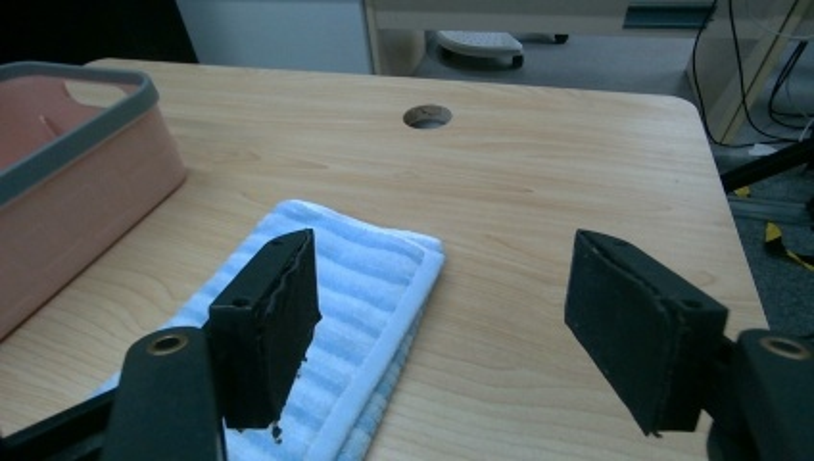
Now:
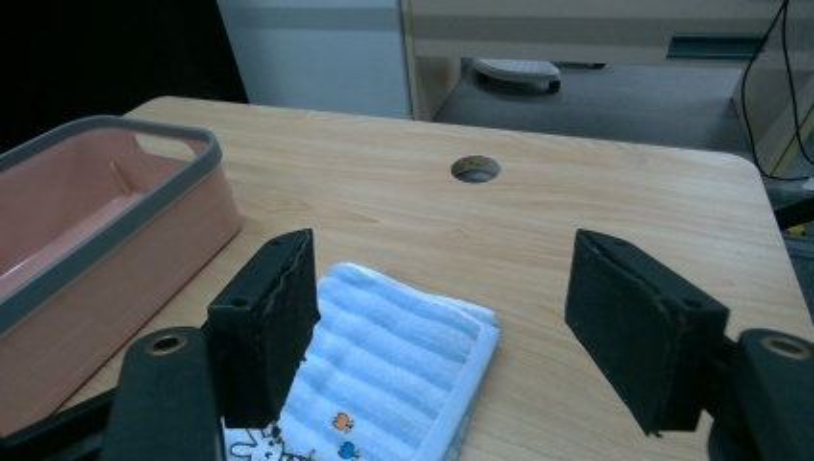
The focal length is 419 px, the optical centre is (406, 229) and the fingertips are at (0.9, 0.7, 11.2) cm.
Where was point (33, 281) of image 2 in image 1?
out of view
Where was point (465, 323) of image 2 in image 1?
[410, 248]
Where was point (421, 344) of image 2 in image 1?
[366, 272]
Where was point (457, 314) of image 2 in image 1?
[402, 241]
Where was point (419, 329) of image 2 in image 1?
[364, 258]
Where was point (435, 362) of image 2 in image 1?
[379, 287]
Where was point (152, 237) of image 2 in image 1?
[81, 178]
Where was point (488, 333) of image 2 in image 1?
[432, 257]
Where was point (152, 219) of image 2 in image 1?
[79, 158]
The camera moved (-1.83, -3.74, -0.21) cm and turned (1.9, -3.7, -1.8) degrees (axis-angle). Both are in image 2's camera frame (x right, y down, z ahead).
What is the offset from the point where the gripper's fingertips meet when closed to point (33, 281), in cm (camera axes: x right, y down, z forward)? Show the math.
Same point in image 1: out of view, so can't triangulate
Depth ≈ 23.2 cm
Right of the camera ≈ -20.9 cm
Down from the camera ≈ 2.9 cm
From the fingertips = (right, down, depth) - fingertips = (-20.9, 2.9, 23.2) - (0.9, 0.7, 11.2) = (-21.8, 2.2, 12.0) cm
Between the fingers? no
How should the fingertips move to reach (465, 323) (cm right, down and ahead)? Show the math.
Same point in image 1: (410, 248)
Lens distortion: small
Without the rotation = (410, 248) rotated by (-1.9, 3.7, 1.8) degrees = (436, 263)
Disparity in y = 263 - 323 = -60 px
Pixels from centre = 263 - 229 = 34 px
Depth = (focal length · move down - pixels from centre · move ahead) / disparity = (419 · (-3.74) - 34 · (-0.21)) / (-60) = (-1567.06 - (-7.14)) / (-60) = -1559.92 / (-60) = 26.0 cm
Right of the camera = (x - centre x) · depth / focal length = (465 - 406) · 26.0 / 419 = 3.7 cm
Down from the camera = (y - centre y) · depth / focal length = (323 - 229) · 26.0 / 419 = 5.8 cm
From the fingertips = (right, down, depth) - fingertips = (3.7, 5.8, 26.0) - (0.9, 0.7, 11.2) = (2.8, 5.1, 14.8) cm
Between the fingers? no
